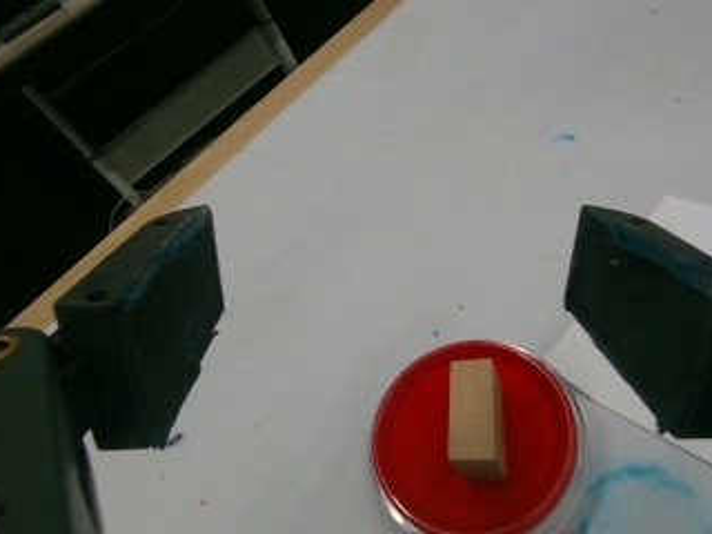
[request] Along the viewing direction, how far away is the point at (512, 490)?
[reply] 15.9 centimetres.
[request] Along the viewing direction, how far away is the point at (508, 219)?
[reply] 25.4 centimetres.
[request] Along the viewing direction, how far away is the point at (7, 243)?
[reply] 154.4 centimetres.
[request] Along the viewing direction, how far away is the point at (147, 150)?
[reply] 156.8 centimetres.
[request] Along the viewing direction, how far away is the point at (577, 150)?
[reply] 26.5 centimetres.
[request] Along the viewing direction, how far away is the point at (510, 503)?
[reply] 15.6 centimetres.
